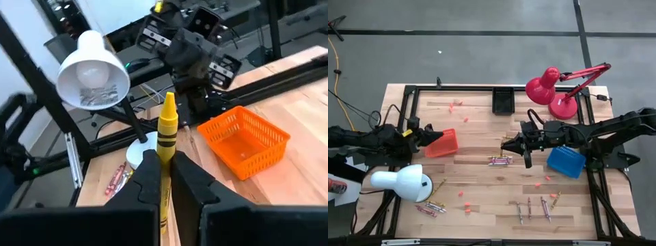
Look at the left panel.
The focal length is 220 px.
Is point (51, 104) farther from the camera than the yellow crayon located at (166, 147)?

Yes.

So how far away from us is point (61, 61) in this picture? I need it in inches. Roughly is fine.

101 in.

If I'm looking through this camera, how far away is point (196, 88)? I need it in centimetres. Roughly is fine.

57 cm.

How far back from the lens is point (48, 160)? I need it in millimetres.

703 mm.

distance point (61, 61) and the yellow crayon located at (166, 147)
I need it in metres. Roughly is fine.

2.85 m.

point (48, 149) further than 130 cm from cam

Yes.

